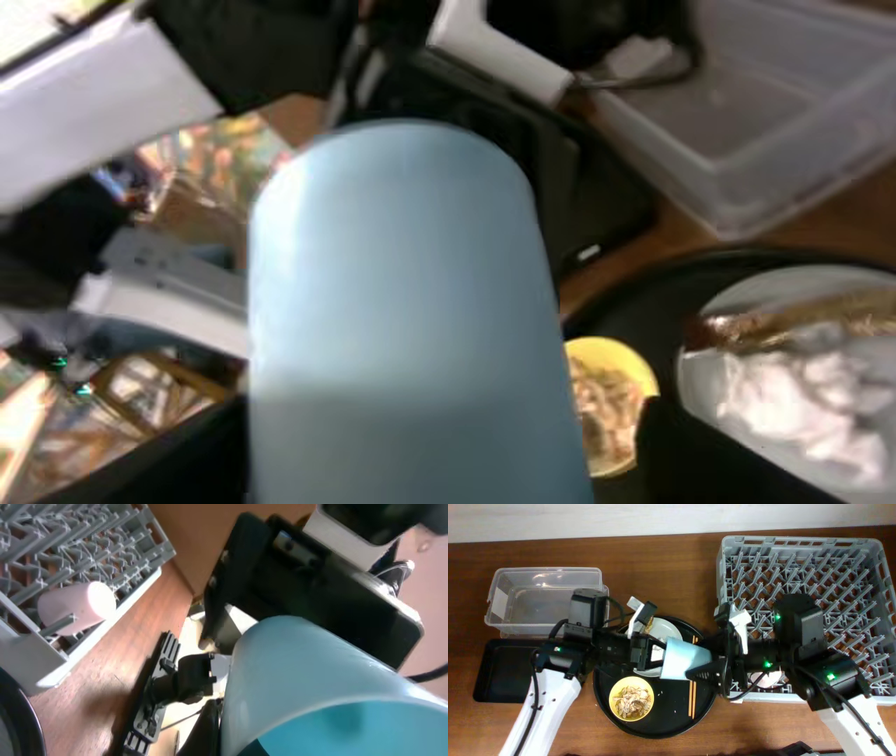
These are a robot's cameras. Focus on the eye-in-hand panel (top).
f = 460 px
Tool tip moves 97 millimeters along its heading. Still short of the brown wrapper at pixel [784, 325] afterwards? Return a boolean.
true
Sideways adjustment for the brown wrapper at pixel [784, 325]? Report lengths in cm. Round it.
27 to the right
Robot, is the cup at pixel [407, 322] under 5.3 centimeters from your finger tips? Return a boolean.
true
